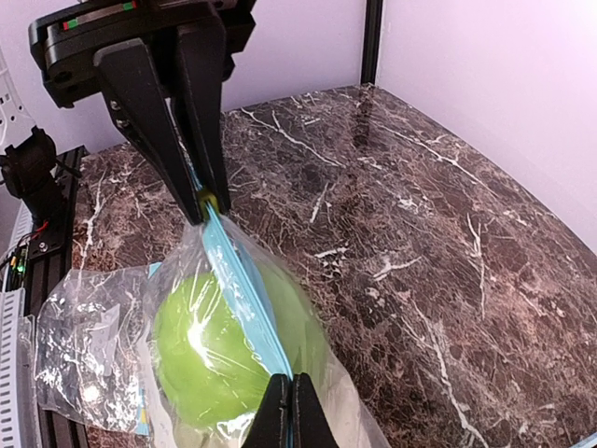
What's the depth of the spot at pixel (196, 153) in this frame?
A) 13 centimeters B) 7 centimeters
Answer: A
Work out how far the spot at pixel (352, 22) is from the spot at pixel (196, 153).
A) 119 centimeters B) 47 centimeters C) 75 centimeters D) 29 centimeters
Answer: C
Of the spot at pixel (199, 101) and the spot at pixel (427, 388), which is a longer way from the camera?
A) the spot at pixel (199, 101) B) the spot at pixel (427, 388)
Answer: B
